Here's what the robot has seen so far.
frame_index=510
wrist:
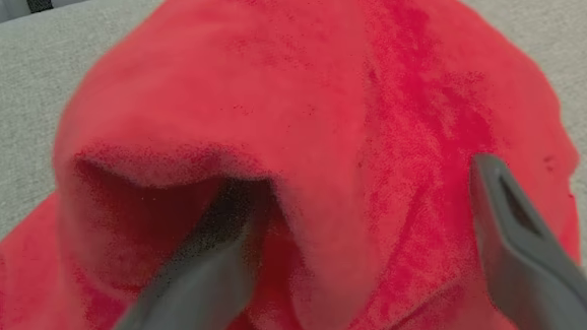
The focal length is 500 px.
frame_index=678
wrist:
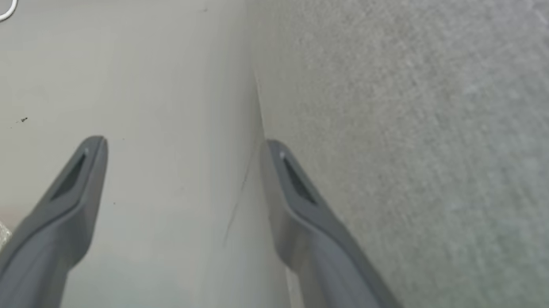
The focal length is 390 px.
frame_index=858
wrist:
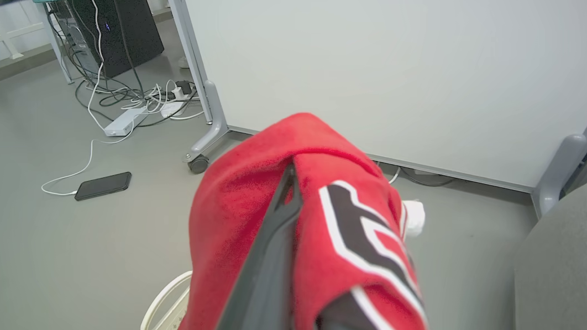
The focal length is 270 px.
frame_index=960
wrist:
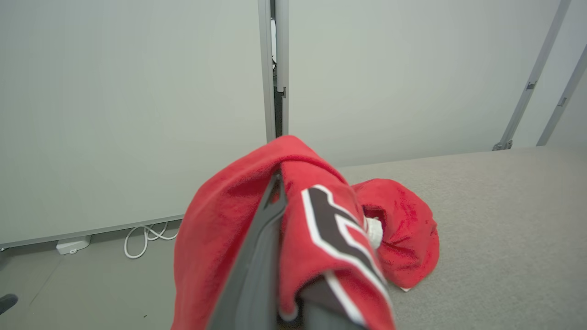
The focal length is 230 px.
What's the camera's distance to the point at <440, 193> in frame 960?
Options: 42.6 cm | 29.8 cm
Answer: 42.6 cm
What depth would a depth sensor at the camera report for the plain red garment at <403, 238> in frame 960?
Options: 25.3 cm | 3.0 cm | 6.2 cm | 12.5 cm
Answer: 25.3 cm
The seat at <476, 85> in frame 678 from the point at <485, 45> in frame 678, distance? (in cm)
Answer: 1.0 cm.
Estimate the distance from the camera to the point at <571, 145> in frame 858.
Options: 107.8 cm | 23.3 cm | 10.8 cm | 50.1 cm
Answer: 50.1 cm
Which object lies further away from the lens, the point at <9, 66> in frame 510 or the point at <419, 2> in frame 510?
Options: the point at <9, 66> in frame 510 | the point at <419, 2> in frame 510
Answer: the point at <9, 66> in frame 510
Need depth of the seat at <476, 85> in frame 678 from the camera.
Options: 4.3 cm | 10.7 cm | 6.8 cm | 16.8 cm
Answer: 10.7 cm
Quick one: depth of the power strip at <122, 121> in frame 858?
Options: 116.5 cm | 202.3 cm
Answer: 116.5 cm
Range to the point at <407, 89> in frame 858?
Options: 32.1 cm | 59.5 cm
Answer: 59.5 cm
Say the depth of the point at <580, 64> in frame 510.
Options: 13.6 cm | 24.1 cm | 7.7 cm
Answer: 24.1 cm
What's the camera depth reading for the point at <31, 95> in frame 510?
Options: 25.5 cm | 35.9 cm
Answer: 25.5 cm
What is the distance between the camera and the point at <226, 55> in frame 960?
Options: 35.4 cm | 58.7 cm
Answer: 58.7 cm
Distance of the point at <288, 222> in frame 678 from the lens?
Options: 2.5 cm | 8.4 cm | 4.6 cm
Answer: 8.4 cm
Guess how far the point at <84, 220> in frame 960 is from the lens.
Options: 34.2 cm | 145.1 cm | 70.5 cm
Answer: 70.5 cm
